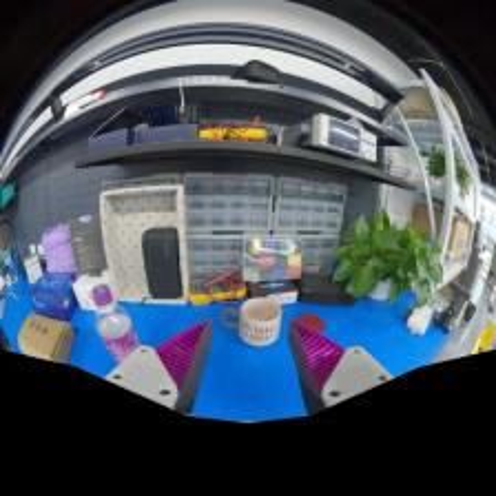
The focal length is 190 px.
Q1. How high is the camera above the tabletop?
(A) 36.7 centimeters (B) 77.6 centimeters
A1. (A) 36.7 centimeters

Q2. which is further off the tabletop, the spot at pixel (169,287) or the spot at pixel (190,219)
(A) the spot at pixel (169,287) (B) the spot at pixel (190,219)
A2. (B) the spot at pixel (190,219)

